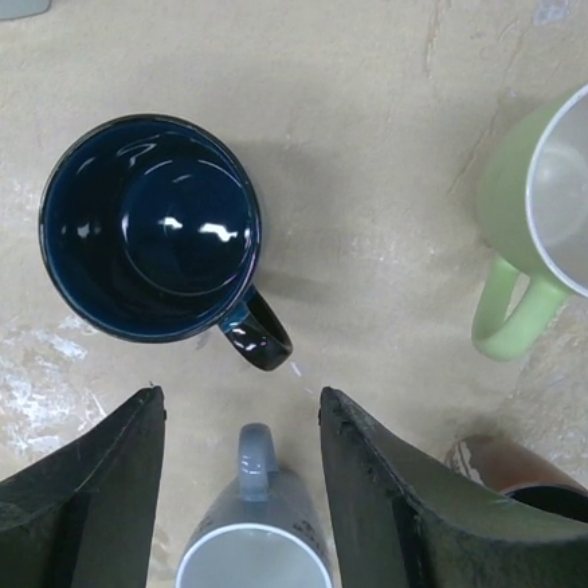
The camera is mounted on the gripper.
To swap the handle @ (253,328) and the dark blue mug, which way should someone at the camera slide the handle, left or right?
left
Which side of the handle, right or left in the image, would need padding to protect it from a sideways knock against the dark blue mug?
left
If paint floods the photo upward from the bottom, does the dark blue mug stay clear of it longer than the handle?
yes
